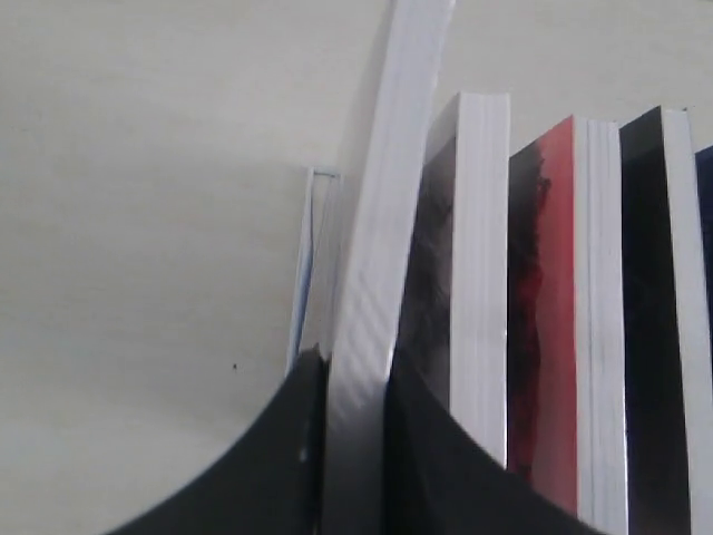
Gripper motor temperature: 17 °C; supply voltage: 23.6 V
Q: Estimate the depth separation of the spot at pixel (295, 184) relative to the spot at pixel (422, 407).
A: 29.5 centimetres.
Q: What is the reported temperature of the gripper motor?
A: 17 °C
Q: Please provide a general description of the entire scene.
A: Several items that look like books stand side by side with their pale page edges showing, and some have dark or red covers. A pale, plain surface fills the left side of the view. Dark, blurred gripper fingers appear at the bottom, around the nearest item.
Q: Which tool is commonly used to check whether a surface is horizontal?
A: A spirit level.
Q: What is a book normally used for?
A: A book is normally used for reading.
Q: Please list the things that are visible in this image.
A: Several books, a pale surface and dark gripper fingers.
